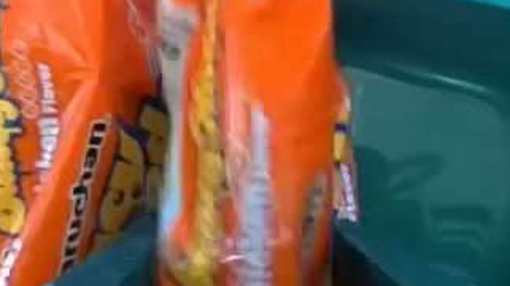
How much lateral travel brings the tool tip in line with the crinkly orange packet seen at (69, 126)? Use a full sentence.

Compared with the fingertips, the crinkly orange packet seen at (69, 126) sits off to the side by 1.3 inches to the left.

